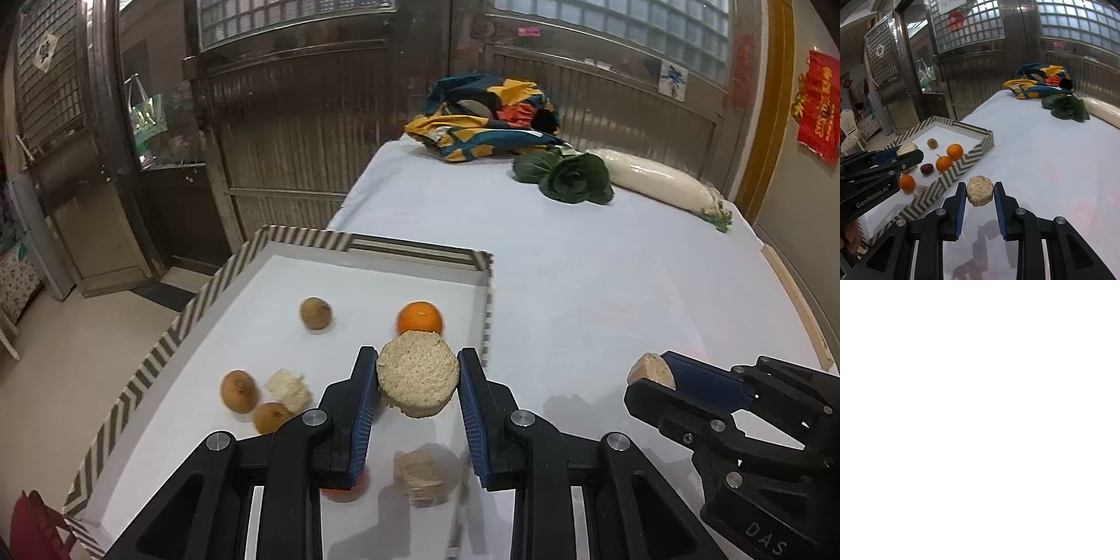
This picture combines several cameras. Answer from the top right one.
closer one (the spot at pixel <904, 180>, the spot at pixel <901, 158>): the spot at pixel <901, 158>
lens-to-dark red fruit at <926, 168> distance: 24 centimetres
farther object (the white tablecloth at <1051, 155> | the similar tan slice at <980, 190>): the white tablecloth
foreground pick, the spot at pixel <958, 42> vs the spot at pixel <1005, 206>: the spot at pixel <1005, 206>
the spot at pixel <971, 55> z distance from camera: 78 centimetres
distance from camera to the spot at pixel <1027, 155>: 25 centimetres
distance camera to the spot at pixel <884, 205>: 19 centimetres
